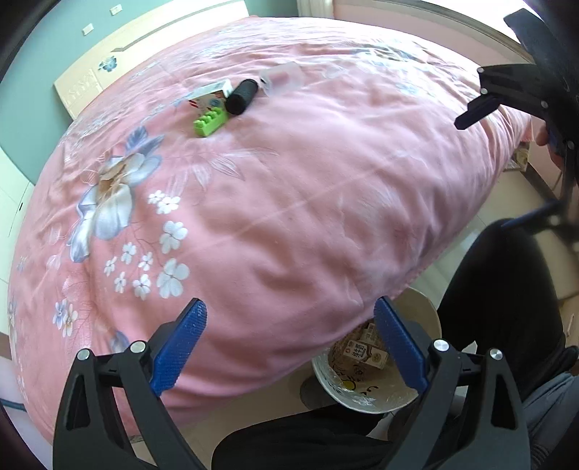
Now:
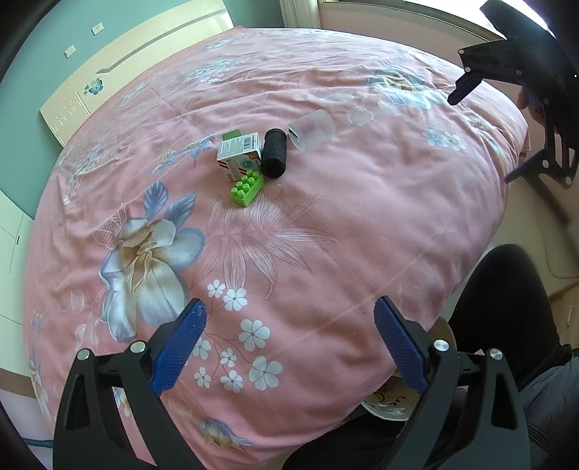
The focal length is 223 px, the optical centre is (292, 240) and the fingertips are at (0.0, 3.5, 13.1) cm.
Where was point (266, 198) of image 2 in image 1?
[224, 130]
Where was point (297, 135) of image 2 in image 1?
[267, 83]
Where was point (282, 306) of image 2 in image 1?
[207, 210]
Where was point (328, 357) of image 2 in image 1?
[241, 267]
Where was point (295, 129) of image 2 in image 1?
[265, 78]
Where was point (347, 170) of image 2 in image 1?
[306, 106]
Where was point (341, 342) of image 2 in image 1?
[259, 253]
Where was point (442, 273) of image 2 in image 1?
[404, 201]
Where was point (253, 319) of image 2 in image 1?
[176, 221]
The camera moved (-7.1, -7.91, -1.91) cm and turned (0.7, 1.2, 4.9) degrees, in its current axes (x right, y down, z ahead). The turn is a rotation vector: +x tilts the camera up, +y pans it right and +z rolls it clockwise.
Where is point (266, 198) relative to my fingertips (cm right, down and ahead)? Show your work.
Same point in image 1: (224, 130)
Lens distortion: too large to triangulate
Depth by eye ≈ 26.7 cm
Right of the camera = (x - centre x) * depth / focal length = (266 - 292) * 26.7 / 223 = -3.1 cm
Down from the camera = (y - centre y) * depth / focal length = (198 - 240) * 26.7 / 223 = -5.0 cm
From the fingertips = (right, down, depth) - fingertips = (-3.1, -5.0, 26.7) - (0.0, 3.5, 13.1) = (-3.1, -8.5, 13.6) cm
Between the fingers? no
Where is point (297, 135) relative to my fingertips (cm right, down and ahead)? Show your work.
Same point in image 1: (267, 83)
Lens distortion: too large to triangulate
Depth by eye ≈ 28.9 cm
Right of the camera ≈ 0.7 cm
Down from the camera ≈ -14.8 cm
From the fingertips = (right, down, depth) - fingertips = (0.7, -14.8, 28.9) - (0.0, 3.5, 13.1) = (0.7, -18.3, 15.8) cm
Between the fingers? no
